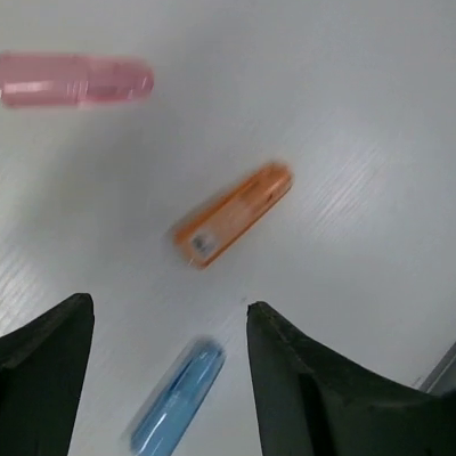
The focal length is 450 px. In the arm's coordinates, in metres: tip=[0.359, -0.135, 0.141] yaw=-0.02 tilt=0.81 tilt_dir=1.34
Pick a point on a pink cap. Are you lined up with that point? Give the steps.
Pink cap: at (30, 78)
Going straight down, the gripper lands at: (132, 266)
Error right in the image ≈ -0.056 m
Error up in the image ≈ 0.105 m
Image right, in the arm's axes = (cos(yaw), sin(yaw)) = (cos(-0.02), sin(-0.02)) = (1.000, -0.020)
Image up, in the arm's axes = (-sin(yaw), cos(yaw)) = (0.020, 1.000)
Move = error right * image right + error up * image up = -0.056 * (1.000, -0.020) + 0.105 * (0.020, 1.000) = (-0.054, 0.106) m
New position = tip + move = (0.359, -0.135) + (-0.054, 0.106) = (0.305, -0.029) m
Length of the move = sqrt((-0.054)^2 + 0.106^2) = 0.119 m
Lined up (within 0.02 m)? 0.119 >= 0.02, so no
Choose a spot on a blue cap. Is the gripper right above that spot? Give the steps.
Blue cap: at (156, 436)
Going straight down, the gripper lands at: (132, 266)
Error right in the image ≈ 0.013 m
Error up in the image ≈ -0.106 m
Image right, in the arm's axes = (cos(yaw), sin(yaw)) = (cos(-0.02), sin(-0.02)) = (1.000, -0.020)
Image up, in the arm's axes = (-sin(yaw), cos(yaw)) = (0.020, 1.000)
Move = error right * image right + error up * image up = 0.013 * (1.000, -0.020) + (-0.106) * (0.020, 1.000) = (0.011, -0.106) m
New position = tip + move = (0.359, -0.135) + (0.011, -0.106) = (0.370, -0.241) m
Length of the move = sqrt(0.011^2 + (-0.106)^2) = 0.107 m
Lined up (within 0.02 m)? 0.107 >= 0.02, so no
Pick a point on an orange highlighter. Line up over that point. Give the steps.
Orange highlighter: at (206, 234)
Going straight down, the gripper lands at: (132, 266)
Error right in the image ≈ 0.043 m
Error up in the image ≈ 0.021 m
Image right, in the arm's axes = (cos(yaw), sin(yaw)) = (cos(-0.02), sin(-0.02)) = (1.000, -0.020)
Image up, in the arm's axes = (-sin(yaw), cos(yaw)) = (0.020, 1.000)
Move = error right * image right + error up * image up = 0.043 * (1.000, -0.020) + 0.021 * (0.020, 1.000) = (0.043, 0.020) m
New position = tip + move = (0.359, -0.135) + (0.043, 0.020) = (0.402, -0.115) m
Length of the move = sqrt(0.043^2 + 0.020^2) = 0.047 m
Lined up already (within 0.02 m)? 0.047 >= 0.02, so no
